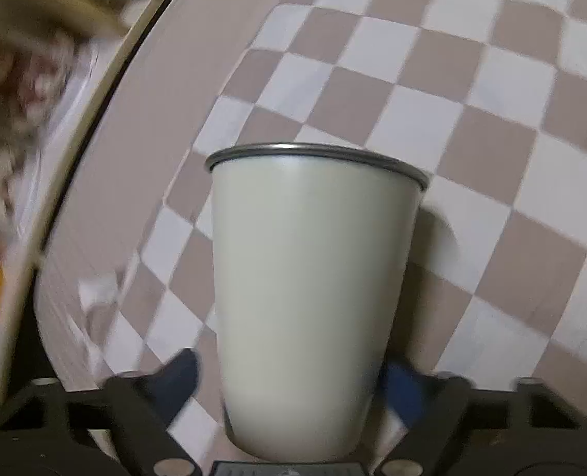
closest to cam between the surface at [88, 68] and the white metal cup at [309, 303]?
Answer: The white metal cup at [309, 303].
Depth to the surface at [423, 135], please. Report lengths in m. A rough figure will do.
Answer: 0.17 m.
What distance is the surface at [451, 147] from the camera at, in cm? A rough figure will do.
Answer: 16 cm.
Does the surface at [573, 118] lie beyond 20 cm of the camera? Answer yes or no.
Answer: No.
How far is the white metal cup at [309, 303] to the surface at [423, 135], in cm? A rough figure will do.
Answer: 11 cm.
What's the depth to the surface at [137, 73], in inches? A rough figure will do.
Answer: 16 in.
